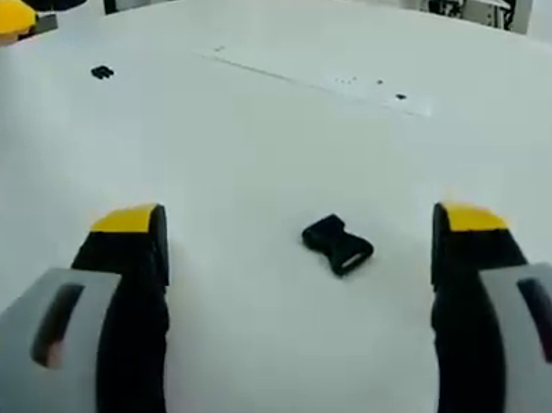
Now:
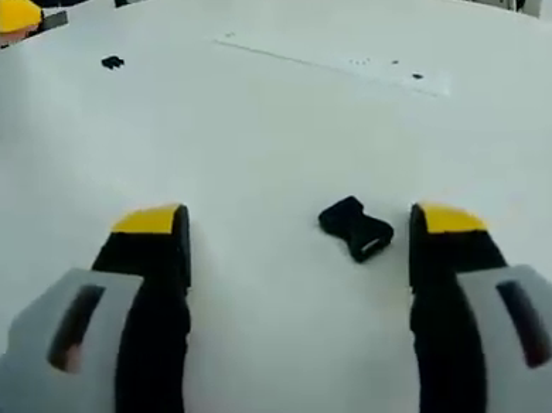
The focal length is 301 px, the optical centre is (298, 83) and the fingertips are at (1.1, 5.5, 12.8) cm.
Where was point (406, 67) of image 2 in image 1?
[391, 87]
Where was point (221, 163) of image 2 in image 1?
[204, 175]
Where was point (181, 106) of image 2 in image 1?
[168, 119]
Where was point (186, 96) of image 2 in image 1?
[173, 110]
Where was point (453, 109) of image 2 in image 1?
[435, 130]
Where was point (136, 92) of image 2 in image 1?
[124, 102]
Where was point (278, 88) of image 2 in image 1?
[263, 105]
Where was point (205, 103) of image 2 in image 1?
[192, 117]
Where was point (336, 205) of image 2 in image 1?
[319, 222]
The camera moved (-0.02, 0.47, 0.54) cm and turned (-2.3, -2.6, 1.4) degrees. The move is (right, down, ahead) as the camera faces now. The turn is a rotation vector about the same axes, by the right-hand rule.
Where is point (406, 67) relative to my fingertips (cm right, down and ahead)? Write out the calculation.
In image 1: (391, 87)
Lens distortion: small
With the camera's turn undone = (391, 87) rotated by (2.3, 2.6, -1.4) degrees = (406, 72)
Parallax in y = 72 - 67 = 5 px, too small to triangulate
Depth ~ 28.2 cm
Right of the camera ~ 10.7 cm
Down from the camera ~ -1.6 cm
Offset = (right, down, depth) - fingertips = (10.7, -1.6, 28.2) - (1.1, 5.5, 12.8) = (9.6, -7.1, 15.4) cm
Between the fingers? no
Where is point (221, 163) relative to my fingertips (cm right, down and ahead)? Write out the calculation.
In image 1: (204, 175)
Lens distortion: small
With the camera's turn undone = (204, 175) rotated by (2.3, 2.6, -1.4) degrees = (222, 163)
Parallax in x = 222 - 221 = 1 px, too small to triangulate
Depth ~ 16.1 cm
Right of the camera ~ -4.3 cm
Down from the camera ~ 4.5 cm
Offset = (right, down, depth) - fingertips = (-4.3, 4.5, 16.1) - (1.1, 5.5, 12.8) = (-5.4, -1.0, 3.3) cm
Between the fingers? no
